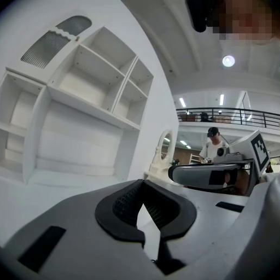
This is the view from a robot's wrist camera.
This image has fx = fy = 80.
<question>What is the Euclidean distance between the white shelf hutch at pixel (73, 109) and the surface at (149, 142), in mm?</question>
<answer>1035 mm.</answer>
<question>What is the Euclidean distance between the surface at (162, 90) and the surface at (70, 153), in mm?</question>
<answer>1613 mm.</answer>
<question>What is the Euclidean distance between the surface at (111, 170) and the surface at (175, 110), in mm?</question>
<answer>2009 mm.</answer>
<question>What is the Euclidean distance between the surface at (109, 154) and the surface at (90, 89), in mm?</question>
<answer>617 mm.</answer>
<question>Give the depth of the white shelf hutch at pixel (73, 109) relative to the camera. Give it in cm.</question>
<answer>51.3 cm.</answer>
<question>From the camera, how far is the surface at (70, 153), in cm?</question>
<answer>53.0 cm.</answer>
